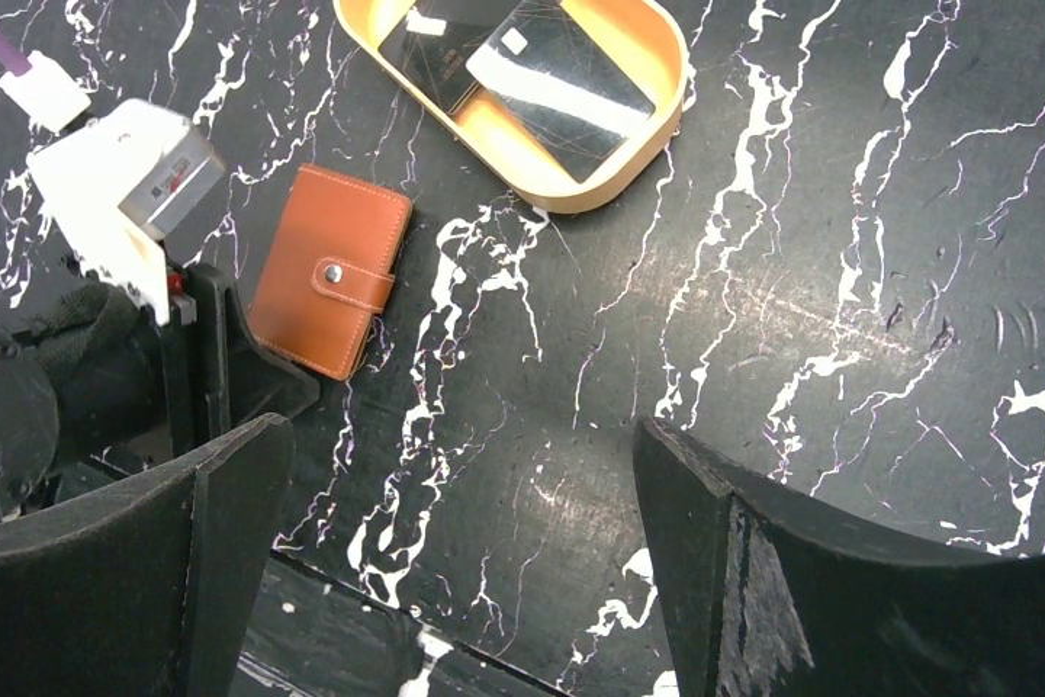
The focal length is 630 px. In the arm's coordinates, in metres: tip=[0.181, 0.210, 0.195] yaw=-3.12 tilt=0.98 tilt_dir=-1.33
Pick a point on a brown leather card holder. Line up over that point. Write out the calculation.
Brown leather card holder: at (325, 279)
Spot straight below the gripper: (581, 412)
Error right in the picture ~ -0.133 m
Error up in the picture ~ 0.073 m
Picture right, in the arm's axes = (cos(yaw), sin(yaw)) = (cos(-3.12), sin(-3.12)) = (-1.000, -0.022)
Picture up, in the arm's axes = (-sin(yaw), cos(yaw)) = (0.022, -1.000)
Move = error right * picture right + error up * picture up = -0.133 * (-1.000, -0.022) + 0.073 * (0.022, -1.000) = (0.135, -0.070) m
Target = tip + move = (0.181, 0.210) + (0.135, -0.070) = (0.316, 0.140) m
Distance to move = sqrt(0.135**2 + (-0.070)**2) = 0.152 m
Lined up before the move (within 0.02 m)? 0.152 >= 0.02, so no
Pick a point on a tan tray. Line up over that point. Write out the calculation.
Tan tray: at (629, 32)
Spot straight below the gripper: (581, 412)
Error right in the picture ~ 0.030 m
Error up in the picture ~ 0.188 m
Picture right, in the arm's axes = (cos(yaw), sin(yaw)) = (cos(-3.12), sin(-3.12)) = (-1.000, -0.022)
Picture up, in the arm's axes = (-sin(yaw), cos(yaw)) = (0.022, -1.000)
Move = error right * picture right + error up * picture up = 0.030 * (-1.000, -0.022) + 0.188 * (0.022, -1.000) = (-0.026, -0.189) m
Target = tip + move = (0.181, 0.210) + (-0.026, -0.189) = (0.155, 0.021) m
Distance to move = sqrt((-0.026)**2 + (-0.189)**2) = 0.191 m
Lined up before the move (within 0.02 m)? 0.191 >= 0.02, so no
